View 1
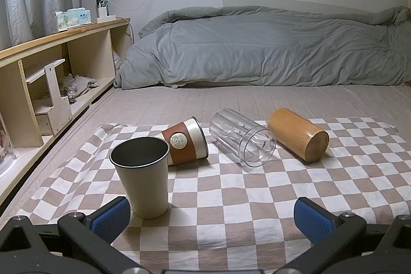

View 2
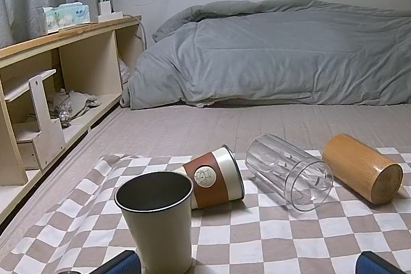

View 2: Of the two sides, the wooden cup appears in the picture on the right.
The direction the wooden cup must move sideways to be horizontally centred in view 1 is left.
